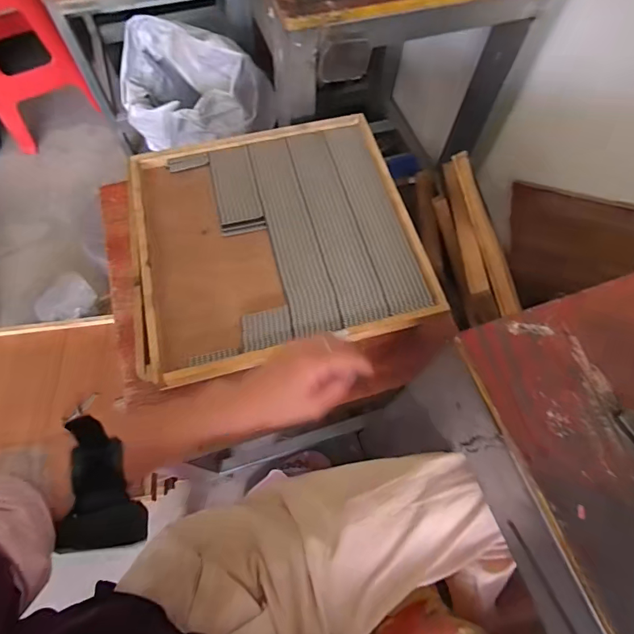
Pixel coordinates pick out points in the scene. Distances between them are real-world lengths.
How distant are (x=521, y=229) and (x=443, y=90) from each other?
59.2 cm

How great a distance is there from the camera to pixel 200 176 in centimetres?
65.7

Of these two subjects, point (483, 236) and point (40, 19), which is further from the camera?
point (40, 19)

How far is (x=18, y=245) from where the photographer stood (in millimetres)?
1245

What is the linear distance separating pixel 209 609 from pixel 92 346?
71.3 cm

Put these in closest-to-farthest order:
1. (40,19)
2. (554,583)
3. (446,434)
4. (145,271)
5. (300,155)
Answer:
(554,583)
(446,434)
(145,271)
(300,155)
(40,19)

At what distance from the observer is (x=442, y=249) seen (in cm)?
78.6

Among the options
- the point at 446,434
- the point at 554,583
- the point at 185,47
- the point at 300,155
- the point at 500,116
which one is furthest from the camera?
the point at 185,47

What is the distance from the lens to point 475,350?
362mm

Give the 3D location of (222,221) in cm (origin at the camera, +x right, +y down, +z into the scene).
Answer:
(-14.6, -14.8, 62.0)

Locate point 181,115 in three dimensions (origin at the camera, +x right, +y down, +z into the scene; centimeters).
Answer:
(-30.6, -45.6, 90.2)

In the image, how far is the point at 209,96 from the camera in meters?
0.89

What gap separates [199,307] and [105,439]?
0.864 feet

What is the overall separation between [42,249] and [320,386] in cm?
130.5

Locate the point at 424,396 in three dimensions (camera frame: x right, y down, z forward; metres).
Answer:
(0.134, 0.098, 0.496)

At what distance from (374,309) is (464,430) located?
7.94 inches

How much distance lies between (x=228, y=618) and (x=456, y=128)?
105.4 cm

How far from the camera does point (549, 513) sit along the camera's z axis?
12.35 inches

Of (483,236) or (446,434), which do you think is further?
(483,236)

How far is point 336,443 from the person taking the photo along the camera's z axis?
1.01 meters

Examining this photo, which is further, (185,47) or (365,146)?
(185,47)

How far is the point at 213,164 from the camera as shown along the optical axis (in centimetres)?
66.3

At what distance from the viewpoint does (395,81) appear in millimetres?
1318
